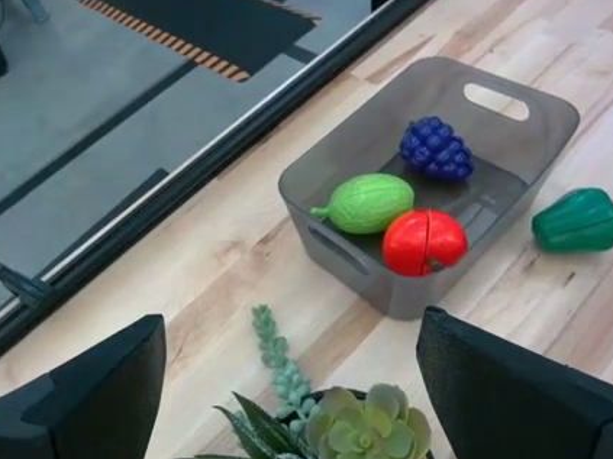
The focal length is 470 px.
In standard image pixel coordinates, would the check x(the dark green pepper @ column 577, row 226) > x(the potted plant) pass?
yes
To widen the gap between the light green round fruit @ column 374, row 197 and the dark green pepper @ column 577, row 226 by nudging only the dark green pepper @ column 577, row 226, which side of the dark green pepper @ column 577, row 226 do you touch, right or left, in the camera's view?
left
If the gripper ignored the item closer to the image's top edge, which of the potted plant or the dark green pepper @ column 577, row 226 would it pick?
the potted plant
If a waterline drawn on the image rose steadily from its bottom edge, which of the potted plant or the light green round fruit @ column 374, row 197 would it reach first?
the potted plant
